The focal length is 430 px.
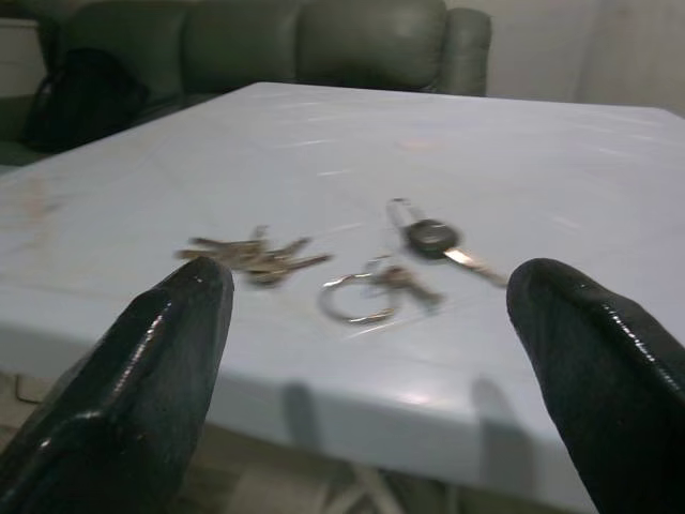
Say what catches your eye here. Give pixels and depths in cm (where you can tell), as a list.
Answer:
- key ring (368,290)
- black-headed key (434,238): 28.3 cm

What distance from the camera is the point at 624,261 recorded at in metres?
0.280

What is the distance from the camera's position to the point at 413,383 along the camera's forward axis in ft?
0.602

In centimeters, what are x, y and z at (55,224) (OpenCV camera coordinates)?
(-20.0, -1.7, 30.2)

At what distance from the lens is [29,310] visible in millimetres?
225

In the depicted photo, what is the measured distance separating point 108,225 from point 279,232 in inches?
4.74

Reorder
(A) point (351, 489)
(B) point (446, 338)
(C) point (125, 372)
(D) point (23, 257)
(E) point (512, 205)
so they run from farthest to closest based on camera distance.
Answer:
(A) point (351, 489), (E) point (512, 205), (D) point (23, 257), (B) point (446, 338), (C) point (125, 372)

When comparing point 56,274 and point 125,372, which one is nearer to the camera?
point 125,372

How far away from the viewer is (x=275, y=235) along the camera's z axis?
0.293 metres

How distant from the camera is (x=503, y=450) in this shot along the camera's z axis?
0.170 metres

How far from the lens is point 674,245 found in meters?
0.303

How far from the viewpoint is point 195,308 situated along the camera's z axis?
3.06 inches

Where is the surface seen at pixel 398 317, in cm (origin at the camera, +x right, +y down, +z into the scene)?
(2.9, 3.5, 22.2)

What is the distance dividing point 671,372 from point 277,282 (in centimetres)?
20.3

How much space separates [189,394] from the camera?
76 millimetres

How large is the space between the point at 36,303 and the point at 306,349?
14.8cm

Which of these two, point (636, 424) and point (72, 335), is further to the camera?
point (72, 335)

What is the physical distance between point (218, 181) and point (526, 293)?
13.07 inches
